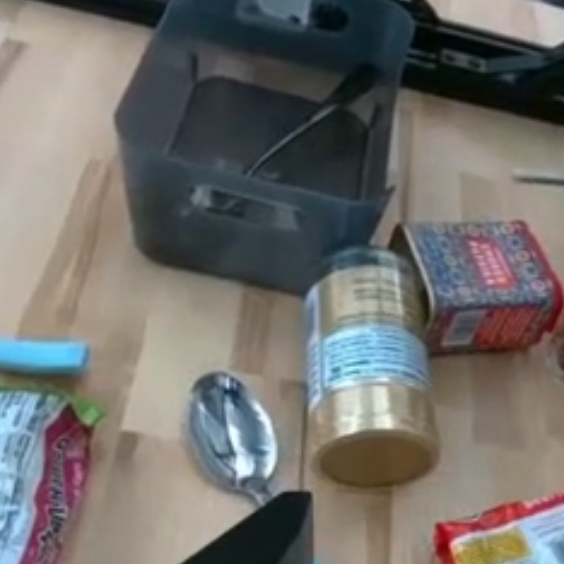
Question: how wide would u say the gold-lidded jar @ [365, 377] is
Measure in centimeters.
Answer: 5.5

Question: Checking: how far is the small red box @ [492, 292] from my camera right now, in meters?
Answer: 0.416

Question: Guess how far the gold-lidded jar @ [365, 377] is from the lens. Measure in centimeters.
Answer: 34.8

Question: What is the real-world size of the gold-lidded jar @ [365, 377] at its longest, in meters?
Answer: 0.118

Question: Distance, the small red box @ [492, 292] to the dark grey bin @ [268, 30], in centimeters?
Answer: 24.4

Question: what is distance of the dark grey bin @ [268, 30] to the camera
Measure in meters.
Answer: 0.507

